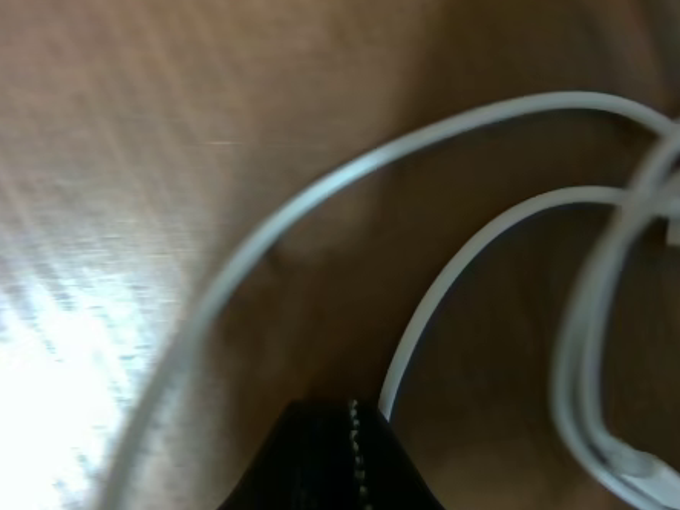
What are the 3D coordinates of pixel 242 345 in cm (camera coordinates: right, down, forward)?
(-1.8, 1.7, 9.3)

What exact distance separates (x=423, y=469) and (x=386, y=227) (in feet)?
0.166

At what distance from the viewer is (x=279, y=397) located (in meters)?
0.095

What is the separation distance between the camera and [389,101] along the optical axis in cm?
9.0

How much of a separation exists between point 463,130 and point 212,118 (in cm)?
4.5

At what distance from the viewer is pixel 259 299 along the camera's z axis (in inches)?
3.62

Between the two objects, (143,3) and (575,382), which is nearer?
(143,3)

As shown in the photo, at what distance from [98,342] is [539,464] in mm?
93

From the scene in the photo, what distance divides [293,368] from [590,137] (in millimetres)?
72

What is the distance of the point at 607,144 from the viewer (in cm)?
9.6

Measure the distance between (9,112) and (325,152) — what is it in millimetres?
53

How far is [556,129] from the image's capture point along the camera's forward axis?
0.094m

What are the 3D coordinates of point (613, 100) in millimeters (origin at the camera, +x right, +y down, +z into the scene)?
(52, -29, 94)

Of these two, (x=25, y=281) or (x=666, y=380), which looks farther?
(x=666, y=380)

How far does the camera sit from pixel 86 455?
9.2 cm

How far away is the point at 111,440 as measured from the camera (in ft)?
0.303

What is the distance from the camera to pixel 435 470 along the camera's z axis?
103 mm

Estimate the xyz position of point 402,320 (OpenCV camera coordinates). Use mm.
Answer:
(12, 13, 96)

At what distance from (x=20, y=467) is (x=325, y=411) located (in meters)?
0.058

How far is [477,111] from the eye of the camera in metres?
0.092

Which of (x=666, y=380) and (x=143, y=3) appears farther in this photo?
(x=666, y=380)
